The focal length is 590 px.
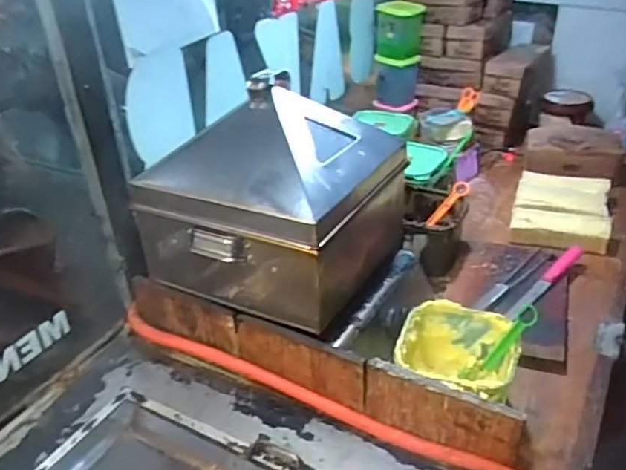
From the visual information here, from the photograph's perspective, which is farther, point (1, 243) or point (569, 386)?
point (1, 243)

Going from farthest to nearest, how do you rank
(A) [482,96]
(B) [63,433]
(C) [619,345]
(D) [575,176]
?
(A) [482,96]
(D) [575,176]
(C) [619,345]
(B) [63,433]

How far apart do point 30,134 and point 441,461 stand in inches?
62.71

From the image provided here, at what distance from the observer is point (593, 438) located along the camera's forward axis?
740mm

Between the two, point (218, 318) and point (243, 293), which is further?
point (243, 293)

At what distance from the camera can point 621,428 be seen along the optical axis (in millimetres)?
948

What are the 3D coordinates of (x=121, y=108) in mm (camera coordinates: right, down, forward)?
(-276, -183, 859)

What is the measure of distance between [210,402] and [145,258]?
0.257m

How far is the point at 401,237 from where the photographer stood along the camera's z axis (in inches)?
41.98

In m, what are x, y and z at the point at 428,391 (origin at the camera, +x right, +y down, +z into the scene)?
(0.136, 0.185, 0.702)

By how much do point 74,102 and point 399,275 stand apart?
0.544 m

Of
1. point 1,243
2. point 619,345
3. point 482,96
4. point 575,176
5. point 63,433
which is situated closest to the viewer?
point 63,433

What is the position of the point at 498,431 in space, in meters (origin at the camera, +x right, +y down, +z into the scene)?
(0.208, 0.220, 0.665)

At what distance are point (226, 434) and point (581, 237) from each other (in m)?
0.741

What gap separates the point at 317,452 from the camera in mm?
769

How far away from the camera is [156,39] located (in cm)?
100.2

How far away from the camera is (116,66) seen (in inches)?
32.76

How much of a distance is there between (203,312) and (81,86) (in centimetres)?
34.8

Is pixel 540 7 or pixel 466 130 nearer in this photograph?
pixel 466 130

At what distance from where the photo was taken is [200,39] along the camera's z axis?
1.016 m

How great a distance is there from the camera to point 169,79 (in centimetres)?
103.1

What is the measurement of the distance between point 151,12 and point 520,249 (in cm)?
78.7

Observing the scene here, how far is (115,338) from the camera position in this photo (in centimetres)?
99.1
